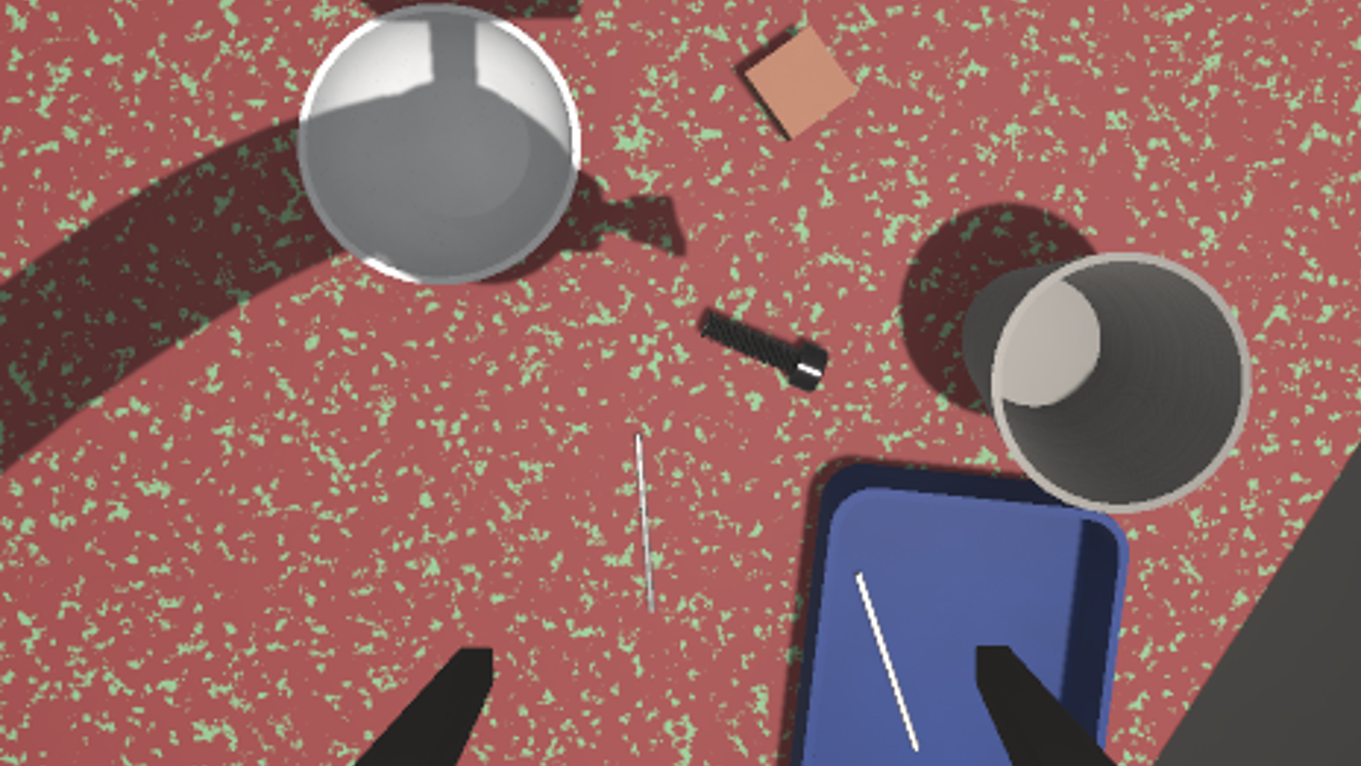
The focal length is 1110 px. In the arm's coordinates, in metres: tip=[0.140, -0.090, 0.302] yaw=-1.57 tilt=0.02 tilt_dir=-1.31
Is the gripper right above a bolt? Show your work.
Bolt: at (769, 350)
Spot straight below the gripper: (719, 345)
Offset right in the picture ≈ 0.020 m
Offset up in the picture ≈ 0.000 m
Picture right, in the arm's axes = (cos(yaw), sin(yaw)) = (cos(-1.57), sin(-1.57)) = (0.001, -1.000)
Picture up, in the arm's axes = (-sin(yaw), cos(yaw)) = (1.000, 0.001)
Move = offset right × picture right + offset up × picture up = 0.020 × (0.001, -1.000) + 0.000 × (1.000, 0.001) = (0.000, -0.020) m
Goal = tip + move = (0.140, -0.090) + (0.000, -0.020) = (0.140, -0.110) m
Length of the move = √(0.000² + (-0.020)²) = 0.02000 m
Lined up (within 0.02 m)? 0.02000 ≥ 0.02, so no
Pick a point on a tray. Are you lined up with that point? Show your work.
Tray: at (937, 620)
Spot straight below the gripper: (719, 345)
Offset right in the picture ≈ 0.090 m
Offset up in the picture ≈ -0.114 m
Picture right, in the arm's axes = (cos(yaw), sin(yaw)) = (cos(-1.57), sin(-1.57)) = (0.001, -1.000)
Picture up, in the arm's axes = (-sin(yaw), cos(yaw)) = (1.000, 0.001)
Move = offset right × picture right + offset up × picture up = 0.090 × (0.001, -1.000) + (-0.114) × (1.000, 0.001) = (-0.114, -0.090) m
Goal = tip + move = (0.140, -0.090) + (-0.114, -0.090) = (0.026, -0.180) m
Length of the move = √((-0.114)² + (-0.090)²) = 0.145 m
Lined up (within 0.02 m)? 0.145 ≥ 0.02, so no
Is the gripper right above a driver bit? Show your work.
Driver bit: at (643, 518)
Spot straight below the gripper: (719, 345)
Offset right in the picture ≈ -0.030 m
Offset up in the picture ≈ -0.070 m
Picture right, in the arm's axes = (cos(yaw), sin(yaw)) = (cos(-1.57), sin(-1.57)) = (0.001, -1.000)
Picture up, in the arm's axes = (-sin(yaw), cos(yaw)) = (1.000, 0.001)
Move = offset right × picture right + offset up × picture up = -0.030 × (0.001, -1.000) + (-0.070) × (1.000, 0.001) = (-0.070, 0.030) m
Goal = tip + move = (0.140, -0.090) + (-0.070, 0.030) = (0.070, -0.060) m
Length of the move = √((-0.070)² + 0.030²) = 0.076 m
Lined up (within 0.02 m)? 0.076 ≥ 0.02, so no
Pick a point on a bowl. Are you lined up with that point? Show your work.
Bowl: at (438, 145)
Spot straight below the gripper: (719, 345)
Offset right in the picture ≈ -0.111 m
Offset up in the picture ≈ 0.082 m
Picture right, in the arm's axes = (cos(yaw), sin(yaw)) = (cos(-1.57), sin(-1.57)) = (0.001, -1.000)
Picture up, in the arm's axes = (-sin(yaw), cos(yaw)) = (1.000, 0.001)
Move = offset right × picture right + offset up × picture up = -0.111 × (0.001, -1.000) + 0.082 × (1.000, 0.001) = (0.082, 0.111) m
Goal = tip + move = (0.140, -0.090) + (0.082, 0.111) = (0.222, 0.021) m
Length of the move = √(0.082² + 0.111²) = 0.138 m
Lined up (within 0.02 m)? 0.138 ≥ 0.02, so no
